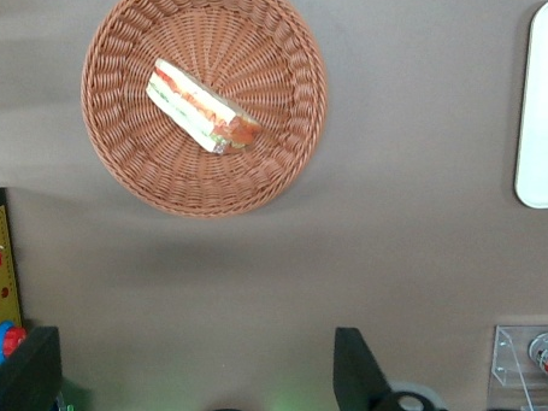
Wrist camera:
Which one's further back, the sandwich at pixel column 201, row 105 or the spot at column 66, row 351?
1) the spot at column 66, row 351 2) the sandwich at pixel column 201, row 105
1)

Which one's further back, the spot at column 41, row 375 or the spot at column 46, row 222?
1) the spot at column 41, row 375 2) the spot at column 46, row 222
2)

Which one's further back, the spot at column 311, row 150 or the spot at column 241, row 359?
1) the spot at column 241, row 359 2) the spot at column 311, row 150
1)

What distance separates the spot at column 125, row 71 from the camera?
1) 23 cm 2) 36 cm 3) 57 cm 4) 91 cm
3)

Checking: how far is the spot at column 86, row 228 from my camera right now?
1) 41 cm 2) 64 cm 3) 27 cm
2)

